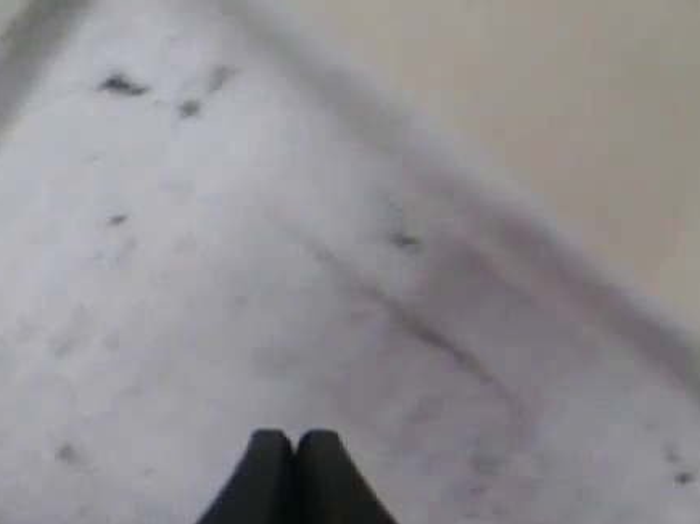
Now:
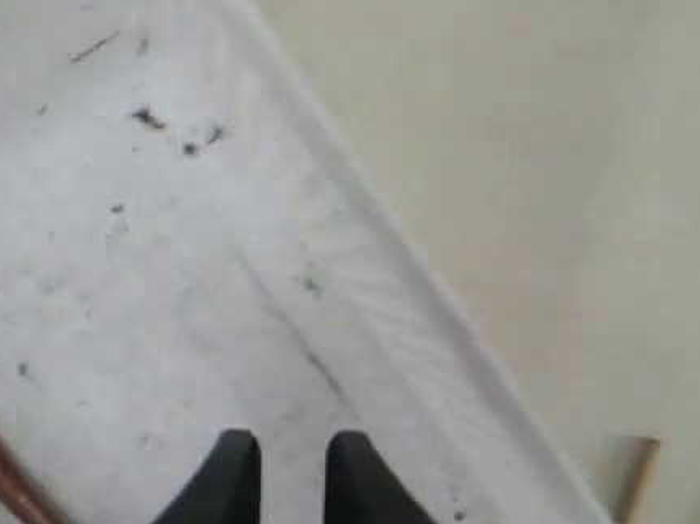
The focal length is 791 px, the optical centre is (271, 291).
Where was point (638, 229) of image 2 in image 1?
out of view
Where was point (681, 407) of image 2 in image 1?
out of view
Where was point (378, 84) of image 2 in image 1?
[679, 79]
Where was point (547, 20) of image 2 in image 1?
out of view
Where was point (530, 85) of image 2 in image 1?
out of view
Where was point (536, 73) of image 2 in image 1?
out of view
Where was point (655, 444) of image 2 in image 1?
out of view
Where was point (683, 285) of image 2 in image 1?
out of view
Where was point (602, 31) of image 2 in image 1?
out of view
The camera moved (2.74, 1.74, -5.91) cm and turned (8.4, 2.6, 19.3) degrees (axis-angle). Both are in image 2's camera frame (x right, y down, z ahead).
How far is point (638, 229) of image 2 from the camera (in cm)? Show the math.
Match in image 1: out of view, so can't triangulate
Estimated depth: about 23.2 cm
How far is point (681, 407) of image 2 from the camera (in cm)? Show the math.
Match in image 1: out of view, so can't triangulate
Estimated depth: about 24.0 cm
